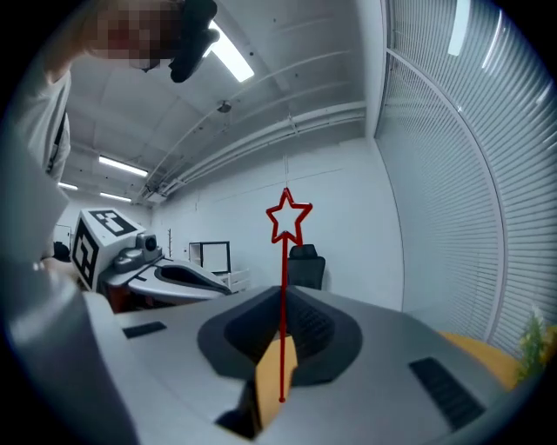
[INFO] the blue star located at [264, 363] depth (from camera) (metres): Blue star not found.
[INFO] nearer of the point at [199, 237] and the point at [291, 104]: point at [291, 104]
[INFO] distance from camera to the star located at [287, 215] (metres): 2.01
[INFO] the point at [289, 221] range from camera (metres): 1.99
